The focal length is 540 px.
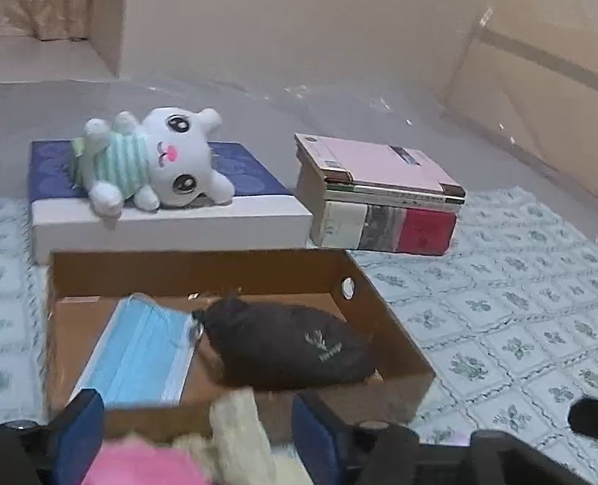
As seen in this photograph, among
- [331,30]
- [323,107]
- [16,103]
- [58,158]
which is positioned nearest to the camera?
[58,158]

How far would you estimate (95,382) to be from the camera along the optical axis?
17.22 inches

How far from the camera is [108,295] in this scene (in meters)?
0.541

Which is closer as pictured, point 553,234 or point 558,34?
point 553,234

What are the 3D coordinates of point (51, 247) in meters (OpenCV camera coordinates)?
(-0.281, 0.004, 0.566)

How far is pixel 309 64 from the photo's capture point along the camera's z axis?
162.1cm

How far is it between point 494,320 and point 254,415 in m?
0.471

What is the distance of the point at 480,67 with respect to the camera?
5.983 ft

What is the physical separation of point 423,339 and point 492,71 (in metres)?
1.472

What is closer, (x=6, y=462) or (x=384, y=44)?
(x=6, y=462)

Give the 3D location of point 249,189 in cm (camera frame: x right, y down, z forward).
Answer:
(-6.9, -7.5, 74.7)

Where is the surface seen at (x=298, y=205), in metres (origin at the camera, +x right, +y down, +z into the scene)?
(0.000, -0.050, 0.727)

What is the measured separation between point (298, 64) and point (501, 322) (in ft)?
3.772

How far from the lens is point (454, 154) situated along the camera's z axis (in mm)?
1389

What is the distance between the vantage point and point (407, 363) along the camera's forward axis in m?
0.510

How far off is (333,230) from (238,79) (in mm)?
926

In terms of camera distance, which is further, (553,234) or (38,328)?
(553,234)

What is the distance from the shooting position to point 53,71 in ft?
4.556

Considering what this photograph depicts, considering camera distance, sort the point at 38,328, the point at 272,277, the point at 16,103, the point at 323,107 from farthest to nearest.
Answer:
the point at 323,107 → the point at 16,103 → the point at 272,277 → the point at 38,328

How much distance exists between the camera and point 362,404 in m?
0.449

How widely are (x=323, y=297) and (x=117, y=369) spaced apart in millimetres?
275

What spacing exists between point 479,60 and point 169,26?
44.31 inches

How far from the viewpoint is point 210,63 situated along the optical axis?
147.3cm
